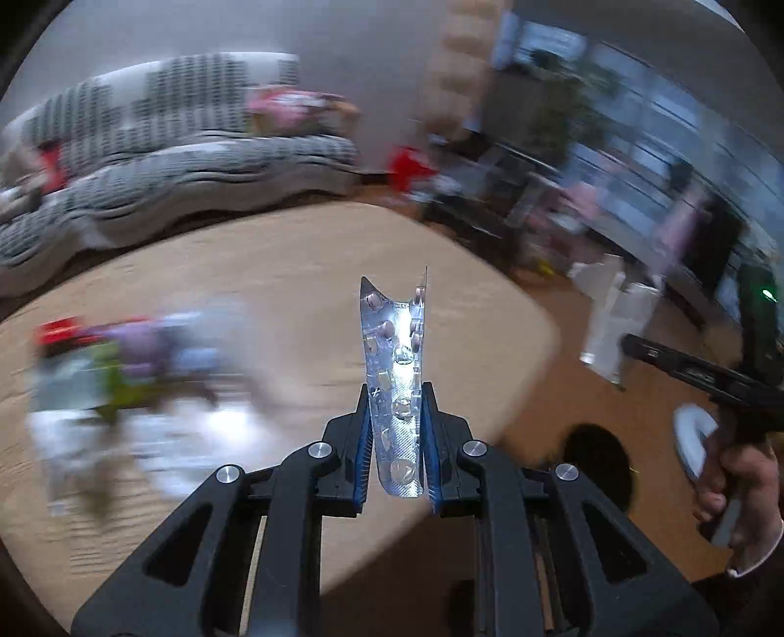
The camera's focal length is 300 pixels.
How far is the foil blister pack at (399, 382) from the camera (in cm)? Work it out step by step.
Physical size ≈ 2.1 cm
Opposite edges: (367, 382), (421, 383)
Apparent size = √((421 − 367)² + (383 − 382)²) = 54 px
Depth = focal length × physical size ÷ apparent size = 300 × 2.1 ÷ 54 = 11.7 cm
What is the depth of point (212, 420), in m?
0.213
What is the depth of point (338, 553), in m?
0.160
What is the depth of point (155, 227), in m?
0.655
